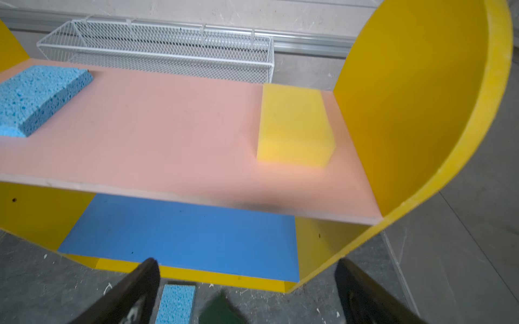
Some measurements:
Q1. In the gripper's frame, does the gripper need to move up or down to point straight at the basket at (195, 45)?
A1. up

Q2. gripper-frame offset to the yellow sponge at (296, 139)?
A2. right by 0.046 m, up by 0.030 m, forward by 0.093 m

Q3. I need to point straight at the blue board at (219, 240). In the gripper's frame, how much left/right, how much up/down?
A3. left by 0.059 m, down by 0.231 m

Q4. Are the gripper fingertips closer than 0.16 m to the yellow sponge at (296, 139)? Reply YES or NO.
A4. YES

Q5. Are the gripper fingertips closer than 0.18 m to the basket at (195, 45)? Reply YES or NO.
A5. NO

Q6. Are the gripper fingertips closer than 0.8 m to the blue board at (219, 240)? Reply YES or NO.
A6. YES

